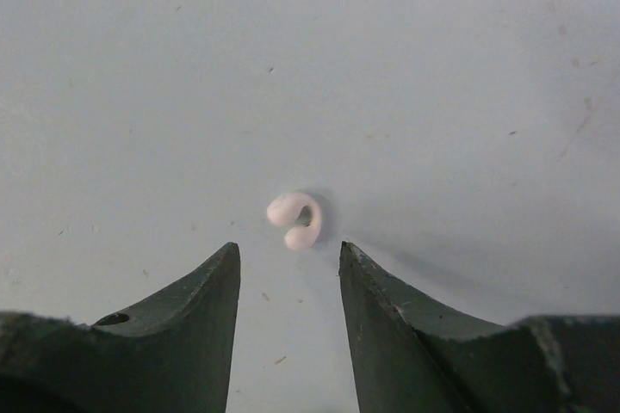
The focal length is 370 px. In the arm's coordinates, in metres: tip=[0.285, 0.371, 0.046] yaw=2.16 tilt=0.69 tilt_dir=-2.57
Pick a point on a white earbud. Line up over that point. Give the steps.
White earbud: at (286, 208)
Where the gripper would land: (288, 229)
Error right in the picture: about -0.001 m
Error up in the picture: about 0.011 m
Picture right, in the arm's axes = (cos(yaw), sin(yaw)) = (cos(2.16), sin(2.16)) = (-0.556, 0.831)
Picture up, in the arm's axes = (-sin(yaw), cos(yaw)) = (-0.831, -0.556)
Move = error right * picture right + error up * picture up = -0.001 * (-0.556, 0.831) + 0.011 * (-0.831, -0.556) = (-0.009, -0.007) m
New position = tip + move = (0.285, 0.371) + (-0.009, -0.007) = (0.276, 0.364) m
Distance to move = sqrt((-0.009)^2 + (-0.007)^2) = 0.011 m
Lined up to begin with (within 0.02 m)? 0.011 < 0.02, so yes
